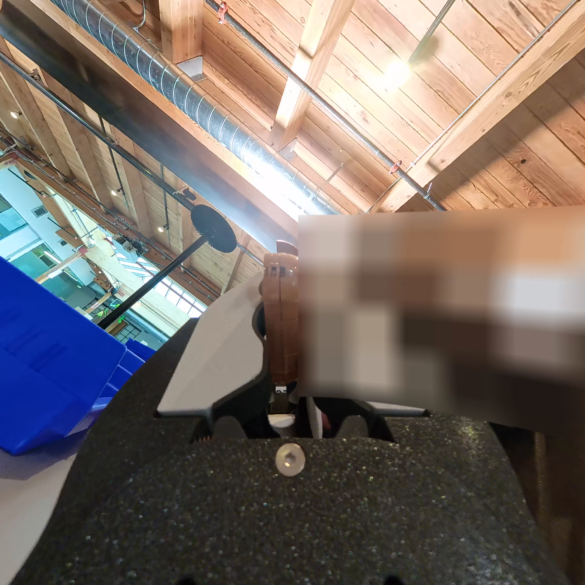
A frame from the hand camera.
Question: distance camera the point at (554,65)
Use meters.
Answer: around 1.255 m

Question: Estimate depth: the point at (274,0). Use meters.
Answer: around 1.942 m

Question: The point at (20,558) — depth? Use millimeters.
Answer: around 124 mm

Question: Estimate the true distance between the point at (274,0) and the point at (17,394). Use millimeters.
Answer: around 2962 mm

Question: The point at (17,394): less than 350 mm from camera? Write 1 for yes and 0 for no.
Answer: 1

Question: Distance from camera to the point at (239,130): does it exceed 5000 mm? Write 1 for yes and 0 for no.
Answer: 0

